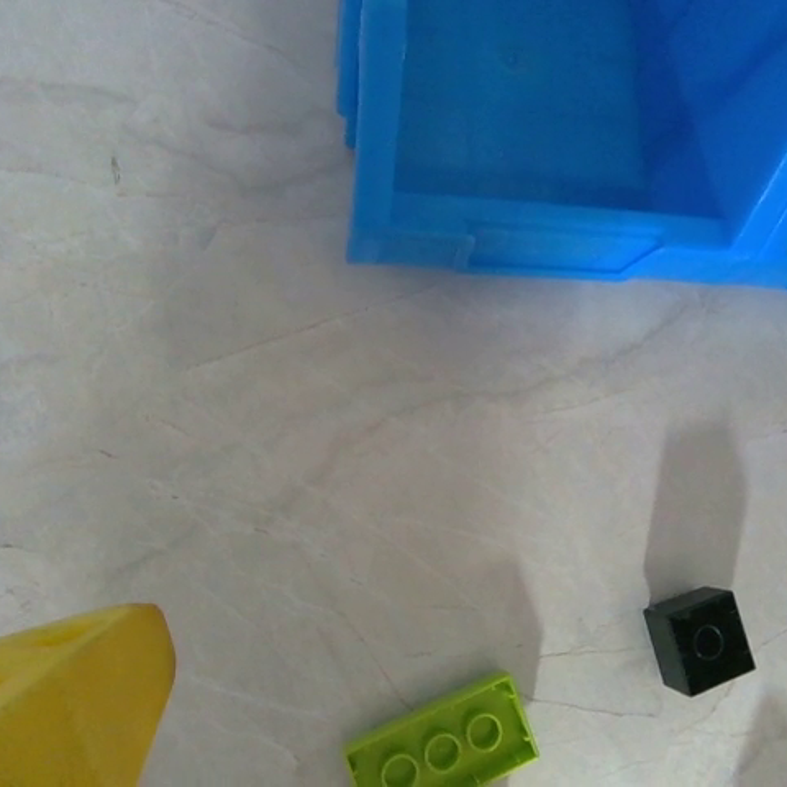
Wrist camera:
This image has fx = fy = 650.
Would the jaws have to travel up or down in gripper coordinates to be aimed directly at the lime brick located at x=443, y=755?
Down.

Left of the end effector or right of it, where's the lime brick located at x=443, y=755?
Left.

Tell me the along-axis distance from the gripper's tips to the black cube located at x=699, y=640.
Roughly 11.2 cm.

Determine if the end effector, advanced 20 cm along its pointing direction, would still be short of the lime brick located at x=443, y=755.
No.

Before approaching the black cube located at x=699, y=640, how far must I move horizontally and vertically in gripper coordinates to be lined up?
8.1 cm to the right, 12.1 cm down.

